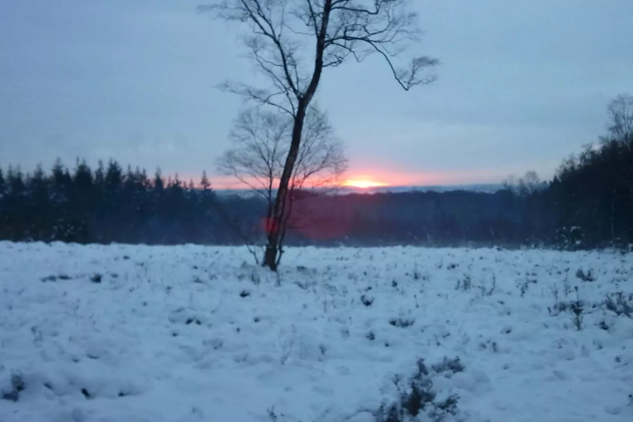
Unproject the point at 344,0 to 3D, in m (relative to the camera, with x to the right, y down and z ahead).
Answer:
(0.72, -5.32, 13.65)

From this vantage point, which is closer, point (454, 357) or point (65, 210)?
point (454, 357)

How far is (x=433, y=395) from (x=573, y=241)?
28028 mm

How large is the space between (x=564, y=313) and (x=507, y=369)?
3.16 metres

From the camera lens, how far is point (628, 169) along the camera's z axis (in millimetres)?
27557

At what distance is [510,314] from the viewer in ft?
32.5

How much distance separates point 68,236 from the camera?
34687 mm

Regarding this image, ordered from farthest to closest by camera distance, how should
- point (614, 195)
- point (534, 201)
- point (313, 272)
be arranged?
point (534, 201), point (614, 195), point (313, 272)

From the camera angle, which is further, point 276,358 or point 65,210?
point 65,210

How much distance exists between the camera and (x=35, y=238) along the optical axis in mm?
29261

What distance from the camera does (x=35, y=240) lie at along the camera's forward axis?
78.2ft

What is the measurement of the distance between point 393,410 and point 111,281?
752 centimetres

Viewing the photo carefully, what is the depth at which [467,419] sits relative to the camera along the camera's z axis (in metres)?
5.79

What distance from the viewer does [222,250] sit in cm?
1936

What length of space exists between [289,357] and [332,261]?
986cm

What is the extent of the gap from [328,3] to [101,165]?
199 feet

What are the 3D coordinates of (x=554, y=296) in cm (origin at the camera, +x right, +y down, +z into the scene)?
(490, 177, 1104)

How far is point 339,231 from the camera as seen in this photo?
208 ft

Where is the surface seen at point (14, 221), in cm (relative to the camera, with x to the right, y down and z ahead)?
(-1749, 62, 3179)

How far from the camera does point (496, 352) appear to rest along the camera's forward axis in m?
7.95

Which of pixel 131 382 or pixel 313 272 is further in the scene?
pixel 313 272

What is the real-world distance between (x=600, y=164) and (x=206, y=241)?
33360 millimetres

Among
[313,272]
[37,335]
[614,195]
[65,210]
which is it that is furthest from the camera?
[65,210]
